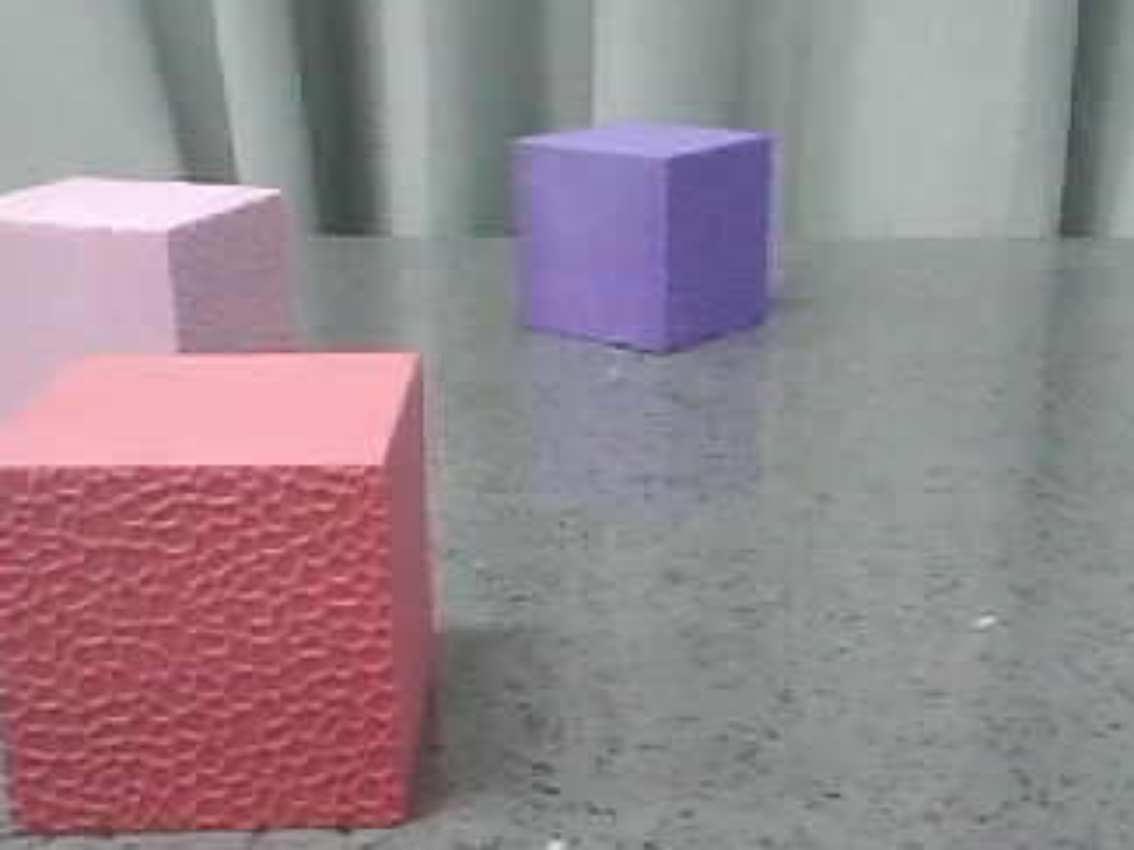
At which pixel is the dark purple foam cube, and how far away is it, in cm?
(656, 239), 51.8 cm
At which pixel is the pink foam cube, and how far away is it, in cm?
(92, 267), 40.9 cm
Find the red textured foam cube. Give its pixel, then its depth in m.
(208, 578), 0.249 m
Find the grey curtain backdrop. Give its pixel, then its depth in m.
(932, 29), 0.676 m
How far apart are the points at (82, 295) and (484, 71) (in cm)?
34.3
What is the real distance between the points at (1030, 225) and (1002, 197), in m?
0.018
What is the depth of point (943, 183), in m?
0.692
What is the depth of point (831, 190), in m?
0.731
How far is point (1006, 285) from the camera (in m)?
0.698
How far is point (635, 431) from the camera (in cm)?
54.4
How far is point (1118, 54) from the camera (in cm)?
70.3
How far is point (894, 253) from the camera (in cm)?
71.0
